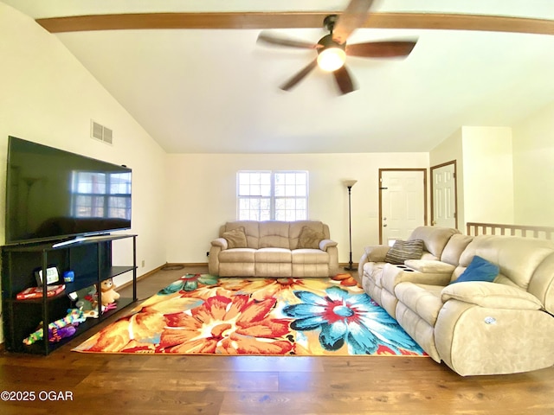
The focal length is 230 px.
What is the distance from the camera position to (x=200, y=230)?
4777 mm

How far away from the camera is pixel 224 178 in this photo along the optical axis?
480 centimetres

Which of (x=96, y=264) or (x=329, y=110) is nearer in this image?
(x=96, y=264)

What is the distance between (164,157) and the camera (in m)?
4.68

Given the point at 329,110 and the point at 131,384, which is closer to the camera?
the point at 131,384

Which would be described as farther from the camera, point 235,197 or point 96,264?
point 235,197

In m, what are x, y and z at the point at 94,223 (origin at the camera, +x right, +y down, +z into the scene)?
(-1.95, 0.17, 2.42)

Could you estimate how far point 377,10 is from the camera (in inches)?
73.7

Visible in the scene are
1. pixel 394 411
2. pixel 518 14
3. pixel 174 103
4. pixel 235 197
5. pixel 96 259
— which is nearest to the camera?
pixel 394 411

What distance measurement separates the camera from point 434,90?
299cm

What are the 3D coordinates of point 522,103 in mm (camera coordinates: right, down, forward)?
(3483, -1480, 3223)

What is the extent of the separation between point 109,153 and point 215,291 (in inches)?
94.6

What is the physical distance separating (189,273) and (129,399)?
276 cm

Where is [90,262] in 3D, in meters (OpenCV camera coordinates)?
(-2.14, 0.63, 2.61)

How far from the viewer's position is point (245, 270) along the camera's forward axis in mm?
3781

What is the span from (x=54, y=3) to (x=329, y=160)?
421cm

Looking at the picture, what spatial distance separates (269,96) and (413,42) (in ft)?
5.79

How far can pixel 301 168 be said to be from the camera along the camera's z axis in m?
4.82

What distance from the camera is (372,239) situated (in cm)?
474

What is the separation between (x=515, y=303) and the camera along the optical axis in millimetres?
1516

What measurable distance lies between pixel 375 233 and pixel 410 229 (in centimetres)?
72

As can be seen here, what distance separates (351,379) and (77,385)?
71.4 inches

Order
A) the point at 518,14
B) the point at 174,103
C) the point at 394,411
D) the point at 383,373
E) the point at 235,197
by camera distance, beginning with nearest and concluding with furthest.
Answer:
the point at 394,411 < the point at 383,373 < the point at 518,14 < the point at 174,103 < the point at 235,197
